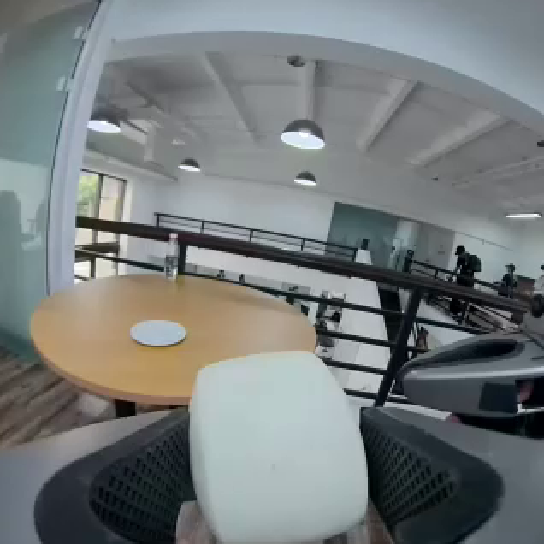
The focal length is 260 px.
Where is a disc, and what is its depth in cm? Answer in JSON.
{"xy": [158, 334], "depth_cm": 67.5}
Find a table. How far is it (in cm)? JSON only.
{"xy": [223, 337], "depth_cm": 74.7}
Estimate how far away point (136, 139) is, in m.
4.574
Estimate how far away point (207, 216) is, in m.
7.231
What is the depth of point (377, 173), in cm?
635.2
